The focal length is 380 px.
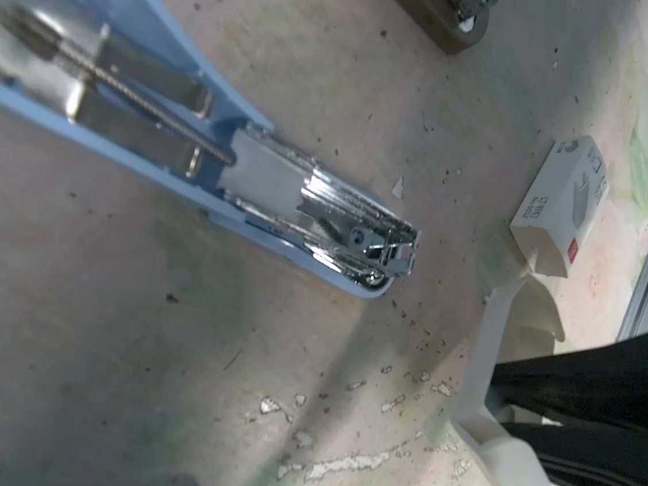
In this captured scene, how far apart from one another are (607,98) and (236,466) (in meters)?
0.247

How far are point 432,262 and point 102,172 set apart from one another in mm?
102

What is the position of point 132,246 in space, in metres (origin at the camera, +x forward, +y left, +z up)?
(0.095, 0.043, -0.001)

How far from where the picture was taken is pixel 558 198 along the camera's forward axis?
155 mm

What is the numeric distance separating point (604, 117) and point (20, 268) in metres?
0.256

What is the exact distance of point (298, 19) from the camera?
11.6cm

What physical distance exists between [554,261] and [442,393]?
7.5cm

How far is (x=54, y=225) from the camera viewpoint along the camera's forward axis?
88 millimetres

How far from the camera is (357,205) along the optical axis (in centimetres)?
11.1

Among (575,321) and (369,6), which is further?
(575,321)

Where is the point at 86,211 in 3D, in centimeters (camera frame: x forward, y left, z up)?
(9.1, 5.0, 0.5)

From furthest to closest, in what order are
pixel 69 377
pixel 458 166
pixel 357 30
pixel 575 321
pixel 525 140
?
pixel 575 321 > pixel 525 140 > pixel 458 166 > pixel 357 30 > pixel 69 377

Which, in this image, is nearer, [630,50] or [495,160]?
[495,160]

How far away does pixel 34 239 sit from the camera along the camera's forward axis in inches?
3.41

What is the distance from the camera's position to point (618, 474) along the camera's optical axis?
0.075 m

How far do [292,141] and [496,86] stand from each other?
97 mm

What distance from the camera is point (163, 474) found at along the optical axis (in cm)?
9.5

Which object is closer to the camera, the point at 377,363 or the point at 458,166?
the point at 377,363

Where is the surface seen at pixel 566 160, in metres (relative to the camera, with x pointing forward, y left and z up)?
(0.166, -0.109, 0.034)

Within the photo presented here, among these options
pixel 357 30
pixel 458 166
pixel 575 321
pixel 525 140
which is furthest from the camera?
pixel 575 321

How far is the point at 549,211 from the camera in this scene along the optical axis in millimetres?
153

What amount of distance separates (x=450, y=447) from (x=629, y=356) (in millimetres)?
81

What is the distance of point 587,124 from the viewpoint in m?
0.196
